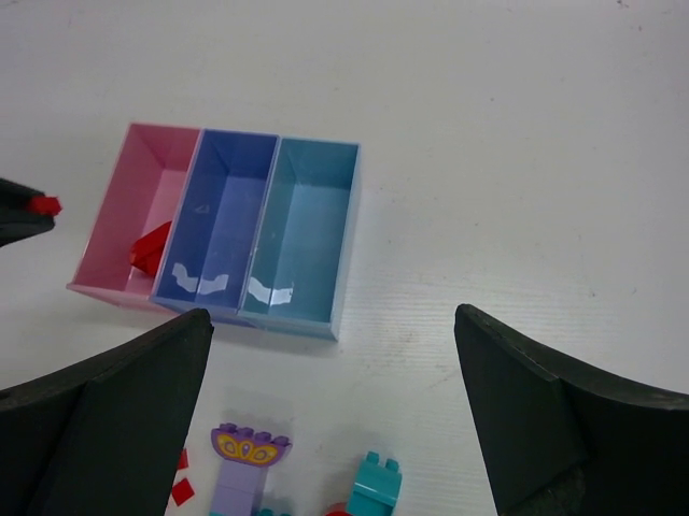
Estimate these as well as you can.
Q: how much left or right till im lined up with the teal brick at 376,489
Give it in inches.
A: right: 1.0
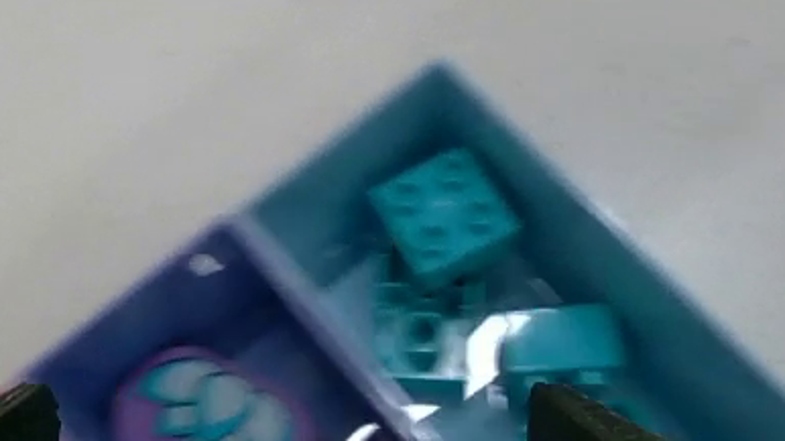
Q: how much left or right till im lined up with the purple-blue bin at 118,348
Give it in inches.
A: left: 2.1
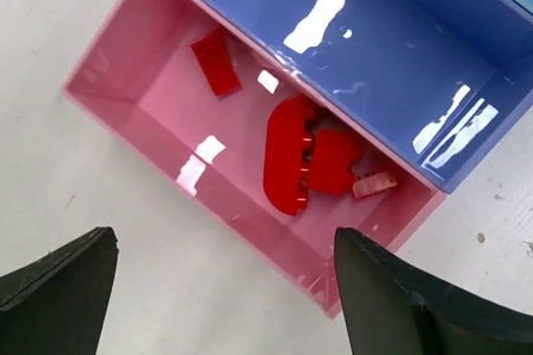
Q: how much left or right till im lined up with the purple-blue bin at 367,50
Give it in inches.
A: right: 3.0
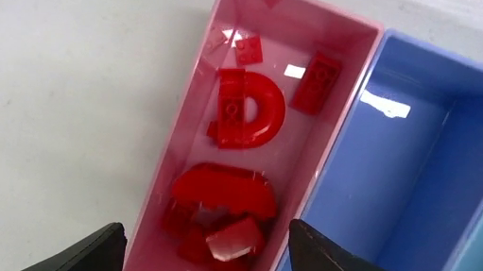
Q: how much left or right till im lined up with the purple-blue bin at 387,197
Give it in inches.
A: right: 4.4
